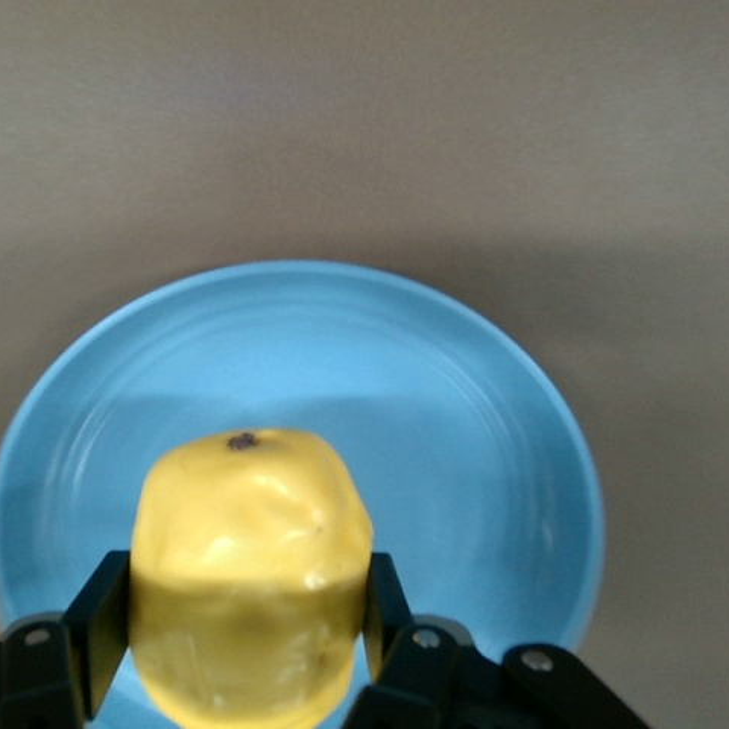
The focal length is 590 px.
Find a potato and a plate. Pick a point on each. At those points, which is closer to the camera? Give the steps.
Potato: at (251, 570), depth: about 13.3 cm
Plate: at (468, 424), depth: about 20.0 cm
Depths: 13.3 < 20.0
Answer: potato
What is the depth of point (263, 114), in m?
0.18
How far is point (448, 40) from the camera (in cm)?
17.9
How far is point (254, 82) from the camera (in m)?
0.18
